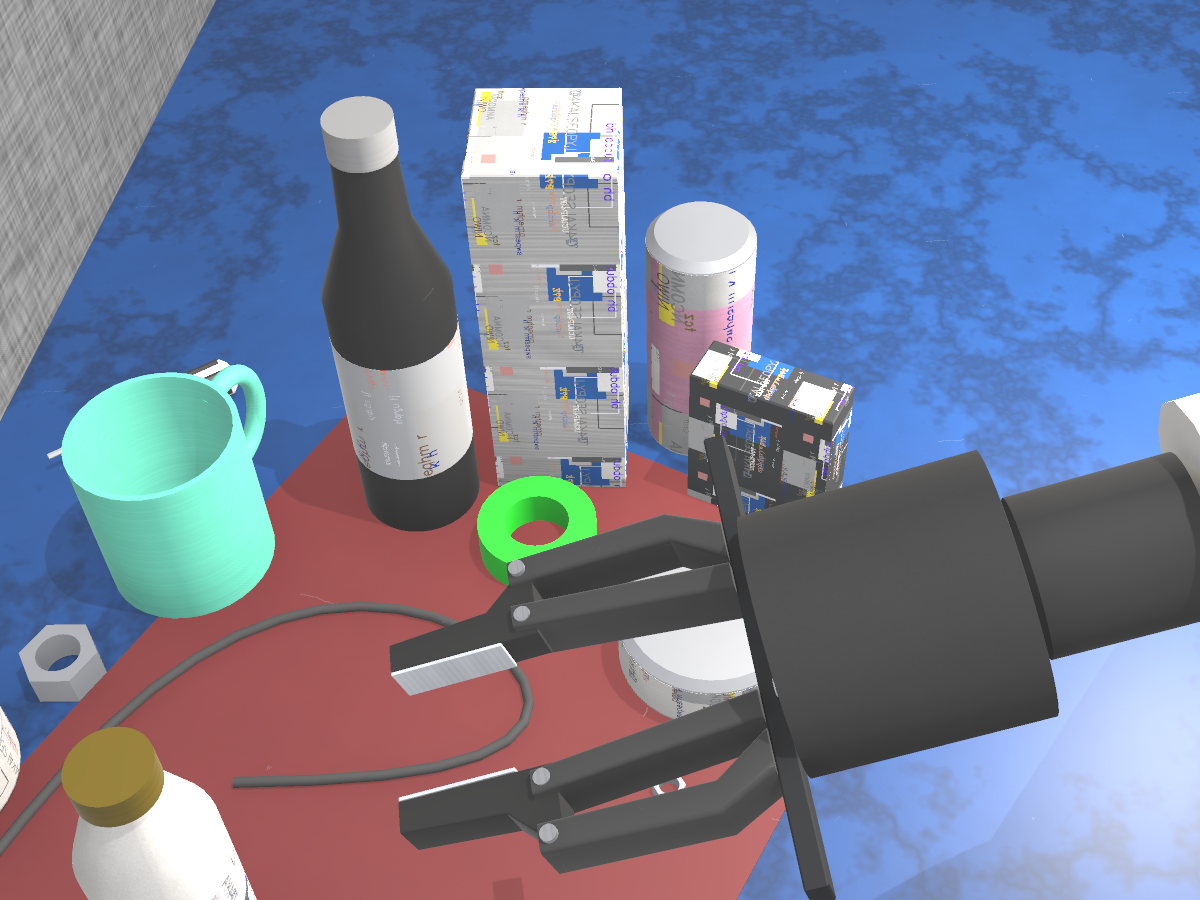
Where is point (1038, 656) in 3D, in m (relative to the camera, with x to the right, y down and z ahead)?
(0.102, 0.048, 0.351)

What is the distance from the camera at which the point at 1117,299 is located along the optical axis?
87.5 centimetres

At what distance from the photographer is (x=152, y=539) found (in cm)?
69.4

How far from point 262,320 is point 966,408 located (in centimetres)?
40.4

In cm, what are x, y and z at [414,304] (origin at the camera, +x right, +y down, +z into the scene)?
(-8.2, -6.4, 66.8)

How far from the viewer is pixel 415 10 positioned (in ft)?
3.636

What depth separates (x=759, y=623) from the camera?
35.9 cm

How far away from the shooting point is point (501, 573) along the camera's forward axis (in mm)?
742

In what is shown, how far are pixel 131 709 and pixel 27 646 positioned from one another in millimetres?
59

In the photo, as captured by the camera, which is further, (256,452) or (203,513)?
(256,452)

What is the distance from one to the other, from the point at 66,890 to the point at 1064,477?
0.518 m

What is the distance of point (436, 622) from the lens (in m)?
0.729

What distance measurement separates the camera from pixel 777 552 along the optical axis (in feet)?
1.204

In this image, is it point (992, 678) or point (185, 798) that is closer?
point (992, 678)

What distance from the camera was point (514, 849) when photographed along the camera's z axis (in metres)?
0.650

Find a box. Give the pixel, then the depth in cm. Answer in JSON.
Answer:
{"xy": [551, 279], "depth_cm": 68.4}

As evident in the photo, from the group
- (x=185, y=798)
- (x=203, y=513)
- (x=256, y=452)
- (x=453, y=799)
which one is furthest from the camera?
(x=256, y=452)

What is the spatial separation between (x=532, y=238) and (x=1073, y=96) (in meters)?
0.509
